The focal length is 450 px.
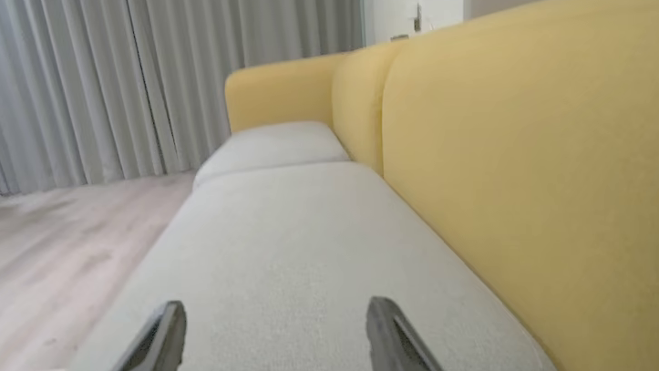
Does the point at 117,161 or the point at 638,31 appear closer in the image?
the point at 638,31

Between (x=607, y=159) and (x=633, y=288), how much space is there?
0.12 metres

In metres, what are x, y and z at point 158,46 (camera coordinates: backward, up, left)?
(-3.309, 0.981, 1.217)

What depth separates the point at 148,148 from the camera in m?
3.44

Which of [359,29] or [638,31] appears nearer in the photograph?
[638,31]

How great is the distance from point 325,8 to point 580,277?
322.5 centimetres

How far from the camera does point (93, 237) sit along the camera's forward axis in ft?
6.78

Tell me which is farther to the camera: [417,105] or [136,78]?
[136,78]

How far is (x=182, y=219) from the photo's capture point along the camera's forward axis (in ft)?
3.22

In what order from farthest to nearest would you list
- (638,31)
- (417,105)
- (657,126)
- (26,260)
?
(26,260) → (417,105) → (638,31) → (657,126)

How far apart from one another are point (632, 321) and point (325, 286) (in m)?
0.31

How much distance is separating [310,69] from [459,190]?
6.448ft

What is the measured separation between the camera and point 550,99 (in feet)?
1.76

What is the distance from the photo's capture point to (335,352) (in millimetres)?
445

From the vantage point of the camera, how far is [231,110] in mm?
2817

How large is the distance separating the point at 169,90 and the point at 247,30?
70.1cm

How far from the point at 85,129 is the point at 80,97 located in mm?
227

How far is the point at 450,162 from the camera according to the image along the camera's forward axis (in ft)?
2.74

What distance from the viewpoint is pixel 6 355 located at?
1094 mm

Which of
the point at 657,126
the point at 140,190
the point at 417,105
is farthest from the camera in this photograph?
the point at 140,190

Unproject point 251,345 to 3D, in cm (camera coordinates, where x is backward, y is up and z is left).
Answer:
(-45.9, -17.0, 8.3)

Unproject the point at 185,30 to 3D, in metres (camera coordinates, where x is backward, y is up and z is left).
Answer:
(-3.315, 1.073, 1.014)

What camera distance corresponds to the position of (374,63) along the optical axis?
5.011ft
